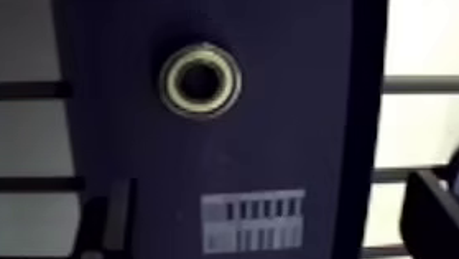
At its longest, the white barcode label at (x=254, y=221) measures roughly 5.1 cm.
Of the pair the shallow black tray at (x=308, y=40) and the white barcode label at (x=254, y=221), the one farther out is the white barcode label.
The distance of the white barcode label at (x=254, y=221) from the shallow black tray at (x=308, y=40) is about 9.5 cm.
